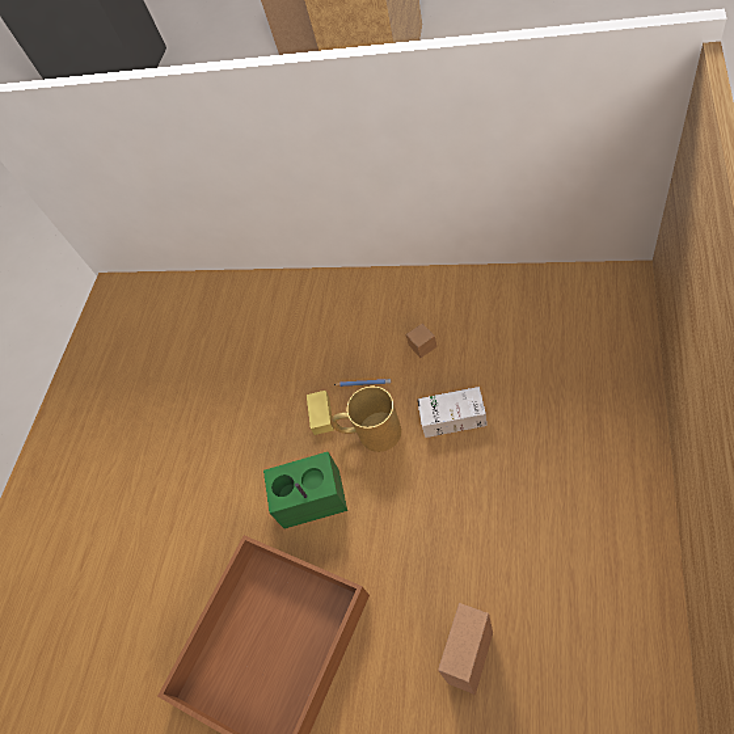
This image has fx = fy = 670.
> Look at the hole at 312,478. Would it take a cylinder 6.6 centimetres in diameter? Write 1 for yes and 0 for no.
0
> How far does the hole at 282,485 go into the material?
3.8 centimetres.
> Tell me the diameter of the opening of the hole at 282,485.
3.5 centimetres.
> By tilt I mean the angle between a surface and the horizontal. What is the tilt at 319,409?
0 degrees.
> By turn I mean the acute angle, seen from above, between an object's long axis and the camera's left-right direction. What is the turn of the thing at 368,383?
3 degrees.
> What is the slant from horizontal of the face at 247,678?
0 degrees.
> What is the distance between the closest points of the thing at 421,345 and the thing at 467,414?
10.0 centimetres.
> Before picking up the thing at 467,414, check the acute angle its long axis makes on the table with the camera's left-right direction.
6 degrees.
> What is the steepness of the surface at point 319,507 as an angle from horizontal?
90 degrees.
